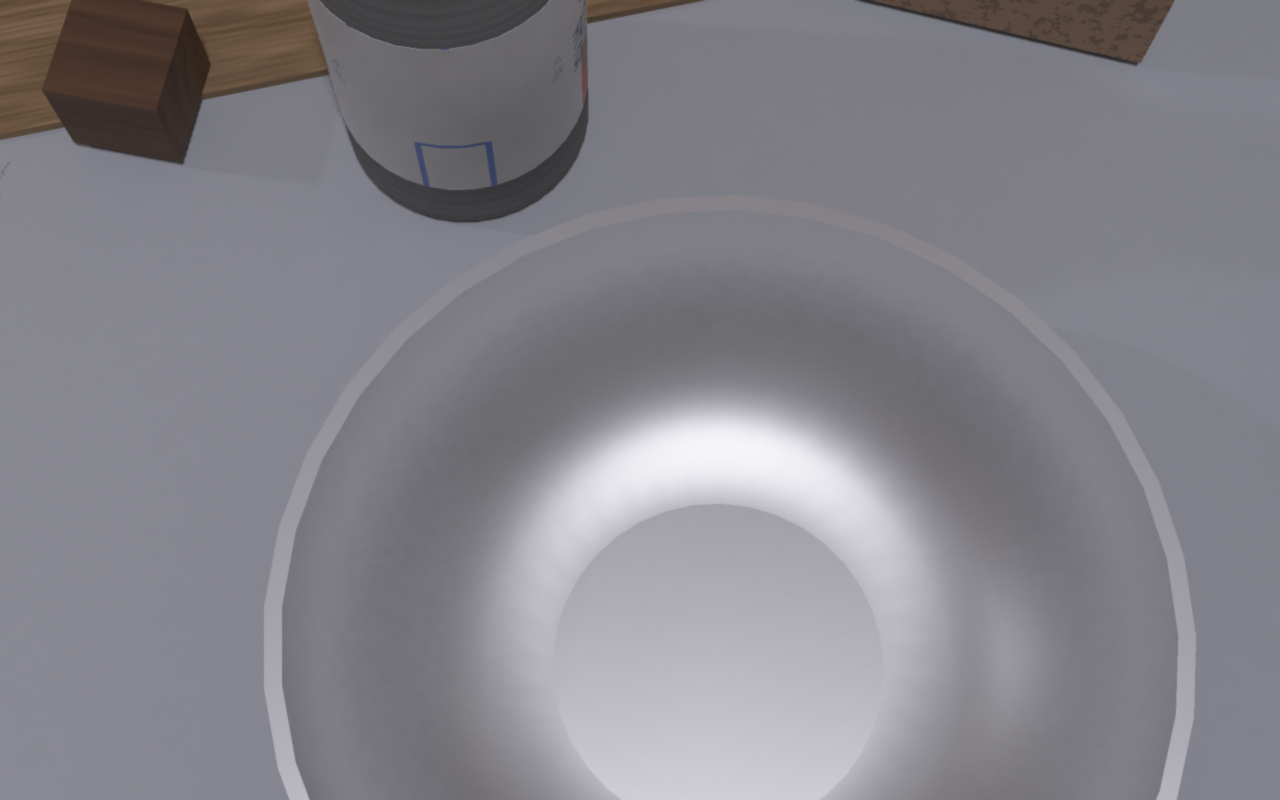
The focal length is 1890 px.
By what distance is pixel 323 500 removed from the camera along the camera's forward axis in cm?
33.1

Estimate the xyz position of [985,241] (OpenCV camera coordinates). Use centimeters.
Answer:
(7.1, -3.3, 38.8)

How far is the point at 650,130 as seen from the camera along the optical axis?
395 millimetres

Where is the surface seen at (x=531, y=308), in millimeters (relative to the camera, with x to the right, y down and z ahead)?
(-20, -17, 351)

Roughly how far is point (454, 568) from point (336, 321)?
0.060 m

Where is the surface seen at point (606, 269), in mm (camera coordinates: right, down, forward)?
(-6, -24, 352)

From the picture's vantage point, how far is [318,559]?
13.09 inches

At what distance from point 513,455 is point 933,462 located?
0.080m

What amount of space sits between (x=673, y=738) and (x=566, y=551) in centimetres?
4.1

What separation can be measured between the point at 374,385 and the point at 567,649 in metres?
0.064

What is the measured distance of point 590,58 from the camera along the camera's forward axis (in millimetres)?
400

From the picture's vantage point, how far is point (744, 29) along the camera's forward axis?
40.3 cm

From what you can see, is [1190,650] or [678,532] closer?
[1190,650]

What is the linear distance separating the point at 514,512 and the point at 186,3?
0.133 meters

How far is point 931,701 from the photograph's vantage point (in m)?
0.354

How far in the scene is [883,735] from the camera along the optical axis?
35.2 centimetres

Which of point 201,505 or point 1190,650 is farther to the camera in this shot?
point 201,505

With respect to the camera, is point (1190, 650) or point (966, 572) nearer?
point (1190, 650)

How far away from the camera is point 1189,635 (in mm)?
319

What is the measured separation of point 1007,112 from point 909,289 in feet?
0.225

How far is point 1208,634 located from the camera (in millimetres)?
363
